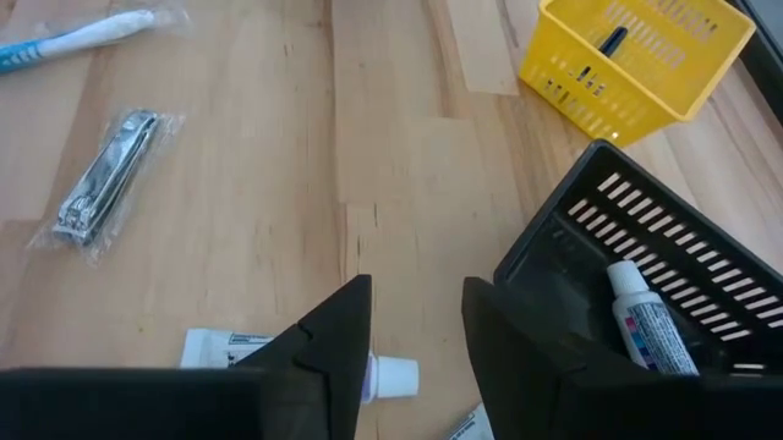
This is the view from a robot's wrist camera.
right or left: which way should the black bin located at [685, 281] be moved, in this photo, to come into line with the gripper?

Left.

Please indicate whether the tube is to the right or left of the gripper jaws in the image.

Right.

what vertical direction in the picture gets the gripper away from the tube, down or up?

Up.

